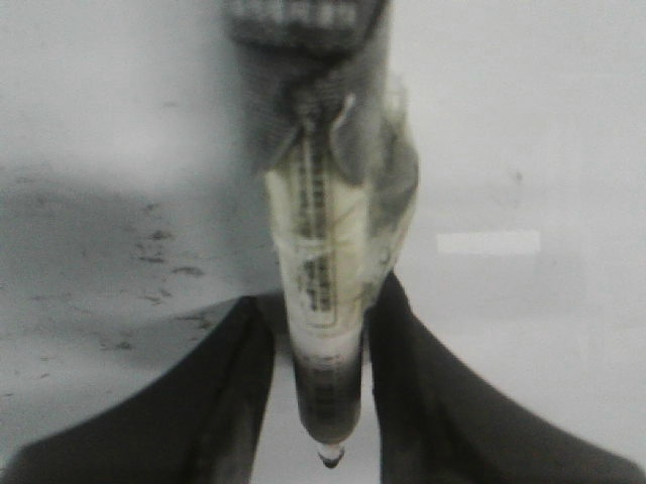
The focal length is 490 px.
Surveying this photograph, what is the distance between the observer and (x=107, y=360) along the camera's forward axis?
0.132 meters

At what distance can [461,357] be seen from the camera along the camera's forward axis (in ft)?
0.437

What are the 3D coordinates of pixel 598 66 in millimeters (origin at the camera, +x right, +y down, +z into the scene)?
(48, -27, 87)

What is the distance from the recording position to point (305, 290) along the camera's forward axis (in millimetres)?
87

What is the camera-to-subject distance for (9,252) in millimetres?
110

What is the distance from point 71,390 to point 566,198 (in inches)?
5.36

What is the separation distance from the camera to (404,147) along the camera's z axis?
0.301 feet

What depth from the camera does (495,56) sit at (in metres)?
0.086

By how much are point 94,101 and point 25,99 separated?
0.039 ft

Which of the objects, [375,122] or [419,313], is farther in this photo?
[419,313]

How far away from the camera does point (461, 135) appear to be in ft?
0.311

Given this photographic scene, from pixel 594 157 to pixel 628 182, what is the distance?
0.42 inches

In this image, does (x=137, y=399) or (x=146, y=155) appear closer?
(x=137, y=399)

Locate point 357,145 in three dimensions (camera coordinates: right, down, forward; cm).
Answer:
(0.5, -1.1, 7.3)

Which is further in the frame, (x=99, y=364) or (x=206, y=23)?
(x=99, y=364)

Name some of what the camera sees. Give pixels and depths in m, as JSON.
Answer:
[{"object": "marker", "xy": [318, 251], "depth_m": 0.081}, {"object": "whiteboard", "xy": [526, 121], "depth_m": 0.093}]

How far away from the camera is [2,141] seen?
0.094 m

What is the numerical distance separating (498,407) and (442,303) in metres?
0.048
